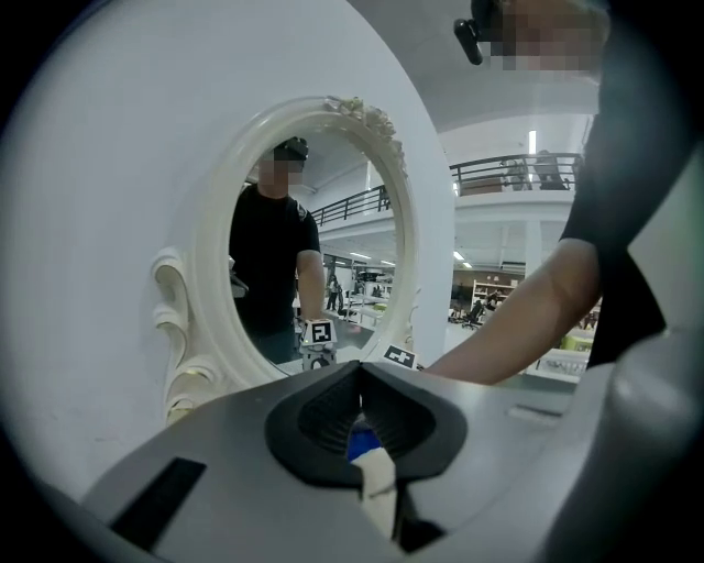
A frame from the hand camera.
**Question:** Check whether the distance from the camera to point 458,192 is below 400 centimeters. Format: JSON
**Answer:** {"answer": true}

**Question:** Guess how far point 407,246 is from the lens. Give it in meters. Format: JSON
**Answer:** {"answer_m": 0.512}

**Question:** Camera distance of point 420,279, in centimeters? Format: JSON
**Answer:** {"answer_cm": 57.8}

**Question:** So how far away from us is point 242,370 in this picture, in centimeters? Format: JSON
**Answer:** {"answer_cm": 18.0}

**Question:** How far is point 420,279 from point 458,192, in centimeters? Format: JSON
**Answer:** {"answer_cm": 334.4}

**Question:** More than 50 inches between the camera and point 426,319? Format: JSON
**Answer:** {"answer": false}

